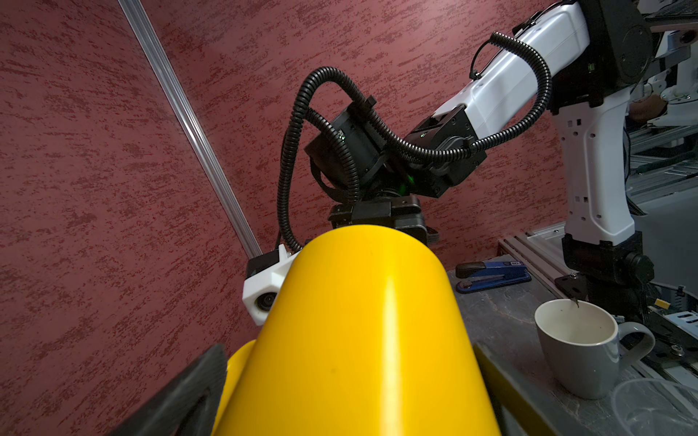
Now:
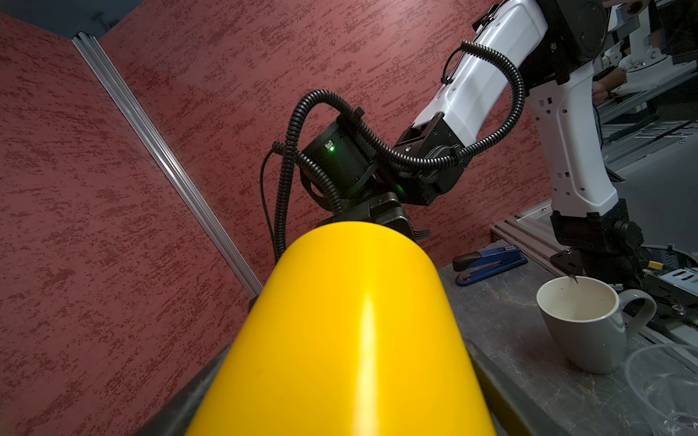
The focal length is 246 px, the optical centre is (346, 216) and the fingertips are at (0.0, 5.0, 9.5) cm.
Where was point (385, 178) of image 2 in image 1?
[395, 167]
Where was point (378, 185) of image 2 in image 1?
[388, 174]
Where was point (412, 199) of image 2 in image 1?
[422, 190]
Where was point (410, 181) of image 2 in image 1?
[421, 172]
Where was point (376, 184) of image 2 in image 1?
[385, 174]
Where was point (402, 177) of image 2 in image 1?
[413, 169]
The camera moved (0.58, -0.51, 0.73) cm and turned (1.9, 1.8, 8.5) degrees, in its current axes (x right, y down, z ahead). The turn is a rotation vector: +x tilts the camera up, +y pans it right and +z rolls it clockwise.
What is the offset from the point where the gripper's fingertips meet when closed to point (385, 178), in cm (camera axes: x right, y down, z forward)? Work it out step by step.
Match in image 1: (395, 167)
Lens distortion: small
With the camera's turn undone = (395, 167) rotated by (-1.9, -1.8, -8.5) degrees = (380, 170)
Parallax in y = 170 − 178 = -8 px, too small to triangulate
Estimated depth ≈ 24.9 cm
Right of the camera ≈ 3.9 cm
Down from the camera ≈ -3.6 cm
From the fingertips = (right, down, depth) − fingertips = (3.9, -3.6, 24.9) − (0.0, 5.0, 9.5) = (3.9, -8.6, 15.4) cm
Between the fingers? no
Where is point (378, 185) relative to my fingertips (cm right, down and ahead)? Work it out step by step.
Match in image 1: (388, 174)
Lens distortion: small
With the camera's turn undone = (388, 174) rotated by (-1.9, -1.8, -8.5) degrees = (374, 177)
Parallax in y = 177 − 185 = -8 px, too small to triangulate
Estimated depth ≈ 25.1 cm
Right of the camera ≈ 3.3 cm
Down from the camera ≈ -3.0 cm
From the fingertips = (right, down, depth) − fingertips = (3.3, -3.0, 25.1) − (0.0, 5.0, 9.5) = (3.3, -8.0, 15.6) cm
Between the fingers? no
